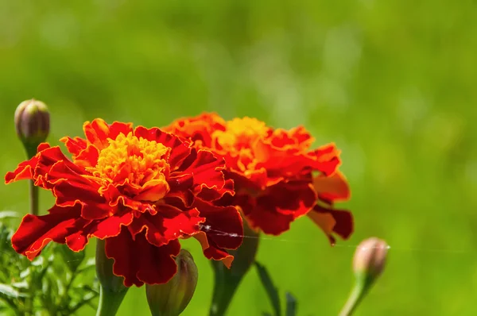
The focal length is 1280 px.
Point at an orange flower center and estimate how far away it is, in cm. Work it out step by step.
Position in the image: (133, 163)
Opposite edges: (89, 167), (169, 166)
Span in the image = √((169 - 89)² + (167 - 166)²) = 80 px
Physical span ≈ 1.7 cm
Distance = focal length · physical span / span in the image = 1280 · 1.7 / 80 = 27.2 cm
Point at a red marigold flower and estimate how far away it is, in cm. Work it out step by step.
Position in the image: (130, 200)
Opposite edges: (6, 183), (238, 213)
Span in the image = √((238 - 6)² + (213 - 183)²) = 234 px
Physical span ≈ 5.0 cm
Distance = focal length · physical span / span in the image = 1280 · 5.0 / 234 = 27.4 cm
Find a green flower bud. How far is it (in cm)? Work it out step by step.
Position in the image: (32, 122)
Opposite edges: (32, 98), (35, 149)
Span in the image = √((35 - 32)² + (149 - 98)²) = 51 px
Physical span ≈ 1.2 cm
Distance = focal length · physical span / span in the image = 1280 · 1.2 / 51 = 30.1 cm
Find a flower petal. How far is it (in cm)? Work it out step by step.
Position in the image: (47, 229)
Opposite edges: (13, 245), (79, 215)
Span in the image = √((79 - 13)² + (245 - 215)²) = 72 px
Physical span ≈ 1.5 cm
Distance = focal length · physical span / span in the image = 1280 · 1.5 / 72 = 26.7 cm
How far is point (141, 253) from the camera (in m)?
0.26
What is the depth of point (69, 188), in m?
0.27
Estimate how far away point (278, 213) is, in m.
0.30
